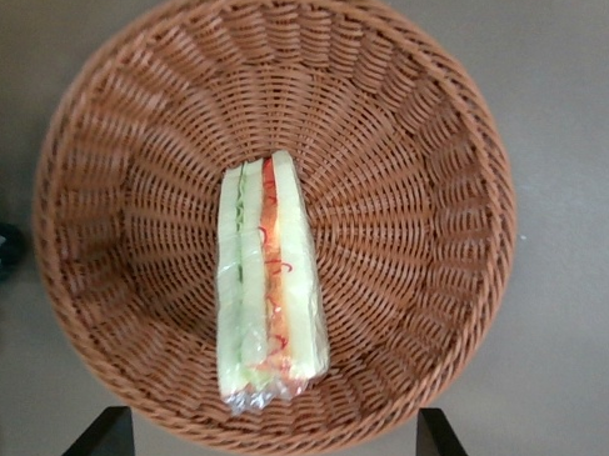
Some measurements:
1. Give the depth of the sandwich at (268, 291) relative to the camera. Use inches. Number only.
10
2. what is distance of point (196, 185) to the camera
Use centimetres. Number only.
34
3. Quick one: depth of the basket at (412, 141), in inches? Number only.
13
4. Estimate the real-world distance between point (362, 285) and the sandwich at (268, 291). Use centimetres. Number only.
11
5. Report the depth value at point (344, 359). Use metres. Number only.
0.34
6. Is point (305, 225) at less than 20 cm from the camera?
No
